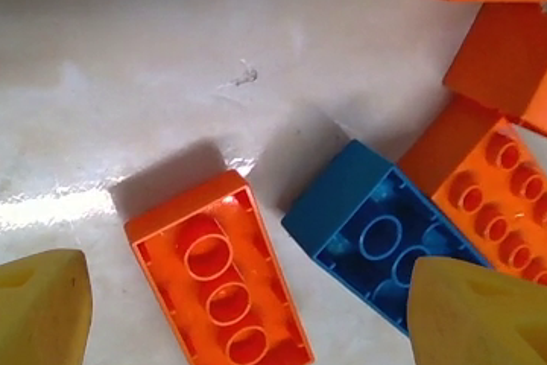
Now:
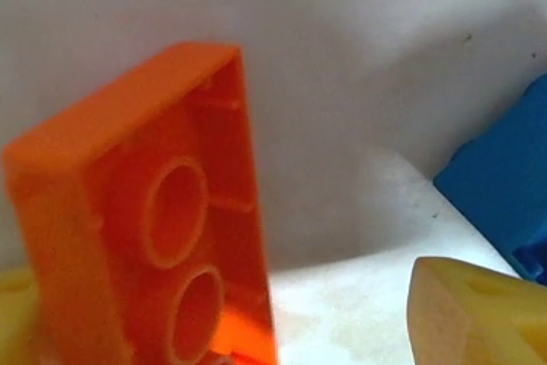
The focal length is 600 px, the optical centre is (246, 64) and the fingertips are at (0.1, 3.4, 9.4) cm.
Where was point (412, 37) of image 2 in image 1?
[268, 135]
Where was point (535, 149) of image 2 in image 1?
[330, 197]
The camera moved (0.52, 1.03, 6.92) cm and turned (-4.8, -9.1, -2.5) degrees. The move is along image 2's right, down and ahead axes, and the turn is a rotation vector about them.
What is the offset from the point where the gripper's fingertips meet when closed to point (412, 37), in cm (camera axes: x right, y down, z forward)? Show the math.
Same point in image 1: (268, 135)
Lens distortion: small
Corrected for the turn = (268, 135) rotated by (4.8, 9.1, 2.5) degrees = (362, 88)
Disparity in y = 88 - 37 = 51 px
Pixels from centre = 88 - 64 = 24 px
Depth = (focal length × move down - pixels from centre × move ahead) / disparity = (600 × 1.03 - 24 × 6.92) / 51 = (618 - 166.08) / 51 = 451.92 / 51 = 8.9 cm
Right of the camera = (x - centre x) × depth / focal length = (412 - 246) × 8.9 / 600 = 2.5 cm
Down from the camera = (y - centre y) × depth / focal length = (37 - 64) × 8.9 / 600 = -0.4 cm
Offset = (right, down, depth) - fingertips = (2.5, -0.4, 8.9) - (0.1, 3.4, 9.4) = (2.4, -3.8, -0.5) cm
Would closing now pinch that exact spot? no
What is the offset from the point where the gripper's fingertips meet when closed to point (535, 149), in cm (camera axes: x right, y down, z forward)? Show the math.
Same point in image 1: (330, 197)
Lens distortion: small
Corrected for the turn = (330, 197) rotated by (4.8, 9.1, 2.5) degrees = (423, 154)
Disparity in x = 423 - 535 = -112 px
Pixels from centre = 423 - 246 = 177 px
Depth = (focal length × move right - pixels from centre × move ahead) / disparity = (600 × 0.52 - 177 × 6.92) / (-112) = (312 - 1224.84) / (-112) = -912.84 / (-112) = 8.2 cm
Right of the camera = (x - centre x) × depth / focal length = (535 - 246) × 8.2 / 600 = 3.9 cm
Down from the camera = (y - centre y) × depth / focal length = (149 - 64) × 8.2 / 600 = 1.2 cm
Offset = (right, down, depth) - fingertips = (3.9, 1.2, 8.2) - (0.1, 3.4, 9.4) = (3.8, -2.2, -1.2) cm
Would closing now pinch that exact spot? no
